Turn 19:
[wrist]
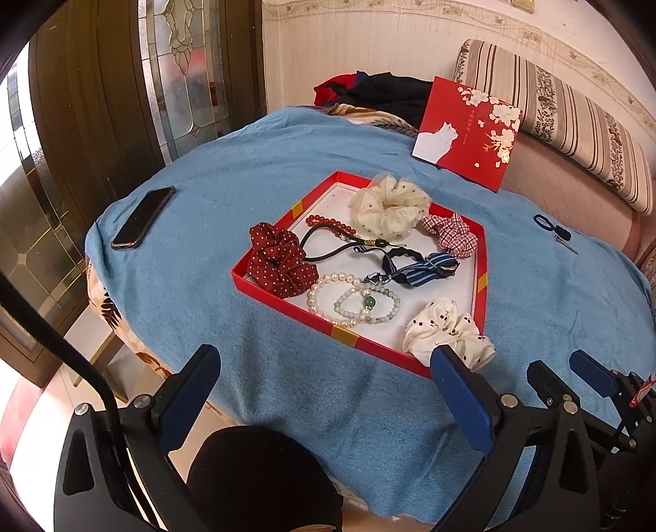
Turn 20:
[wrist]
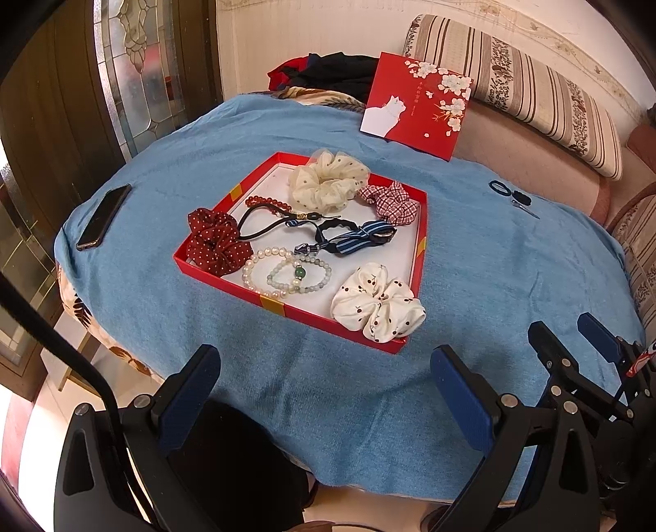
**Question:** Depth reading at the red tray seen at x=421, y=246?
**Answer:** It's about 29.3 centimeters away.

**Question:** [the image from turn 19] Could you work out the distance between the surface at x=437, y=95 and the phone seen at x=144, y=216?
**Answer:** Best guess: 67.6 centimeters.

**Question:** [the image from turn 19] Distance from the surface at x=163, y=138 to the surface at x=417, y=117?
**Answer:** The distance is about 87.8 centimeters.

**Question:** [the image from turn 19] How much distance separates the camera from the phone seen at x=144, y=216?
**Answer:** Depth: 34.8 centimeters.

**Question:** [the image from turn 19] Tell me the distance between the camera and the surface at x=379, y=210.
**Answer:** About 32.7 centimeters.

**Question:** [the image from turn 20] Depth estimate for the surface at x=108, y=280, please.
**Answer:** About 25.6 centimeters from the camera.

